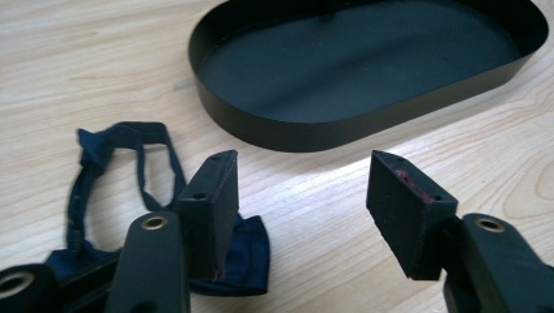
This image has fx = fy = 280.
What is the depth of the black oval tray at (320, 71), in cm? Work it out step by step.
Real span ≈ 24.6 cm
Edge pixels: (196, 75), (512, 75)
Span in the image = 512 − 196 = 316 px
Distance from the camera = focal length × real span / span in the image = 280 × 24.6 / 316 = 21.8 cm
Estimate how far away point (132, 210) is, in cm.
15.9
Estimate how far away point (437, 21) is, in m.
0.275
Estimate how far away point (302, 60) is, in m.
0.236
